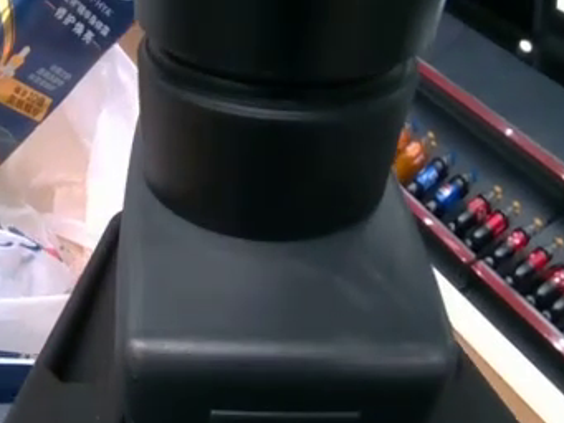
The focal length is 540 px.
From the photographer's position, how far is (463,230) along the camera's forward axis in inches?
86.43

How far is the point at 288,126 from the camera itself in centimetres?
6.3

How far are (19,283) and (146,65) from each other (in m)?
0.146

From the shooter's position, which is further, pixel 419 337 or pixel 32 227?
pixel 32 227

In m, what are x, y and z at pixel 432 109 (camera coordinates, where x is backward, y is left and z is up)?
(-2.470, -0.628, 0.431)

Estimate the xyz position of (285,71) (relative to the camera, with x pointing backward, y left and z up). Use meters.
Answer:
(-0.060, 0.000, 0.015)

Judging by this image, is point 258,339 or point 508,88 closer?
point 258,339

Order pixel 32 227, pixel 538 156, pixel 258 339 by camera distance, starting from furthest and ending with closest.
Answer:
pixel 538 156, pixel 32 227, pixel 258 339

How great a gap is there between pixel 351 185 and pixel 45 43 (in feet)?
0.831

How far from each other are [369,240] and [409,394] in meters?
0.020

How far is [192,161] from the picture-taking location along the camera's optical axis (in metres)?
0.067

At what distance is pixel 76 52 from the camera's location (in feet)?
0.953

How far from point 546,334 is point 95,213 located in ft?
6.411

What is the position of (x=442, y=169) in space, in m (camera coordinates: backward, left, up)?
(-2.327, -0.634, 0.166)

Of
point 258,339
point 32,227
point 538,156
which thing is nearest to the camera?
point 258,339

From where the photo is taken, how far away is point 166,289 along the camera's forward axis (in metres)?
0.063

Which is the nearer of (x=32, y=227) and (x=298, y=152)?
(x=298, y=152)

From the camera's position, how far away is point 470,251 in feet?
7.053

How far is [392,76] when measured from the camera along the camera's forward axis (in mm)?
67

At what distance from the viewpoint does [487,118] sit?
226.9cm

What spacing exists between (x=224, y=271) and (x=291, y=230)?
1.1 centimetres

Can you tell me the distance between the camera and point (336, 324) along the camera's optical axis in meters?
0.064

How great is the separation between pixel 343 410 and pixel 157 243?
0.099 feet
